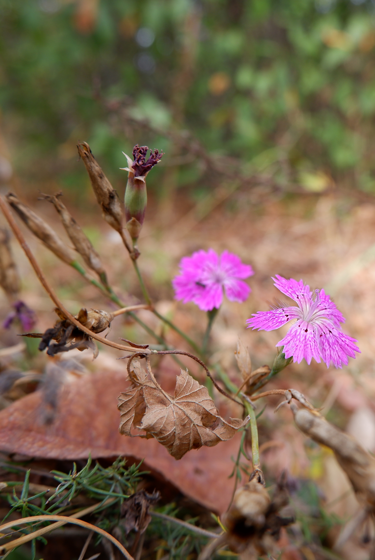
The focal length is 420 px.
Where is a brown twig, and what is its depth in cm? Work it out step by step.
Location: (183, 353)
Edges: (133, 351), (244, 407)
Apparent span = √((244 - 133)² + (407 - 351)²) = 124 px
Real span ≈ 2.8 cm
Distance from the camera = focal length · real span / apparent span = 420 · 2.8 / 124 = 9.5 cm
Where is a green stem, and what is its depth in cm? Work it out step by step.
Location: (117, 302)
Edges: (72, 261), (168, 346)
Apparent span = √((168 - 72)² + (346 - 261)²) = 128 px
Real span ≈ 3.6 cm
Distance from the camera = focal length · real span / apparent span = 420 · 3.6 / 128 = 11.8 cm
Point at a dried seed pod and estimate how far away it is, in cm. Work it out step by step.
Location: (102, 189)
Edges: (81, 144), (121, 231)
Apparent span = √((121 - 81)² + (231 - 144)²) = 96 px
Real span ≈ 2.5 cm
Distance from the camera = focal length · real span / apparent span = 420 · 2.5 / 96 = 10.9 cm
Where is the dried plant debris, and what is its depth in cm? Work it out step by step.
Location: (173, 412)
Edges: (120, 395), (233, 435)
Apparent span = √((233 - 120)² + (435 - 395)²) = 120 px
Real span ≈ 2.7 cm
Distance from the camera = focal length · real span / apparent span = 420 · 2.7 / 120 = 9.4 cm
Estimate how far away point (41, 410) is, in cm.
11.7
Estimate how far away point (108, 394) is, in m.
0.126
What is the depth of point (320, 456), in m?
0.163
